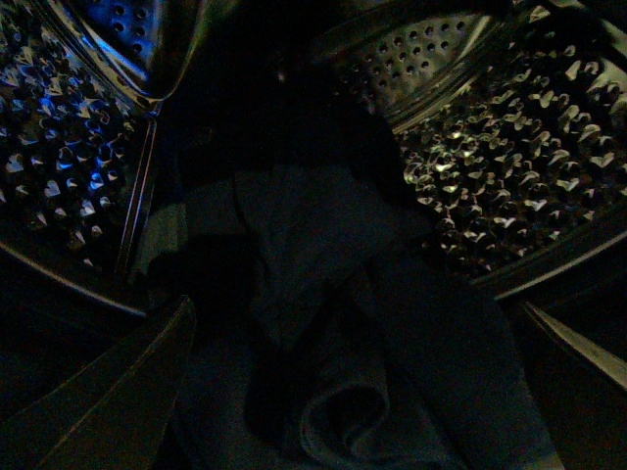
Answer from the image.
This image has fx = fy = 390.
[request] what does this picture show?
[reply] it's a dim view inside a shiny metal drum with holes and a bumpy pattern, with dark crumpled fabric in the middle.
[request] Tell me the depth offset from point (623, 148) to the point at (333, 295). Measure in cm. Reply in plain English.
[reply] Approximately -7.6 centimeters.
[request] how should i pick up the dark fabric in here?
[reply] pinch a raised fold and pull it out slowly so it doesn't snag.
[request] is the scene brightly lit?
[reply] no, it's very dark with just a few glints of light on the metal.
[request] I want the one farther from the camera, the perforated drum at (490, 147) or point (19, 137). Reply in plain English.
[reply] the perforated drum at (490, 147)
